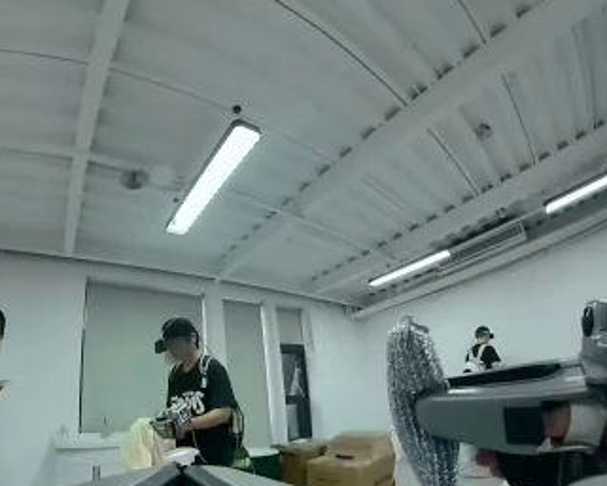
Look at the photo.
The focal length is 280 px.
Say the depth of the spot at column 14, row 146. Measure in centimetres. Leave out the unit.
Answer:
130.6
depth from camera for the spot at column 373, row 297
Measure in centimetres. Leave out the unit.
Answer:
546.2
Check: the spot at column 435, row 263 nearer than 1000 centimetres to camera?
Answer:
yes
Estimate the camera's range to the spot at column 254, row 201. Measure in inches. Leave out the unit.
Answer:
100.4
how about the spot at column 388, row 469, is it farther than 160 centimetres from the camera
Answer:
yes
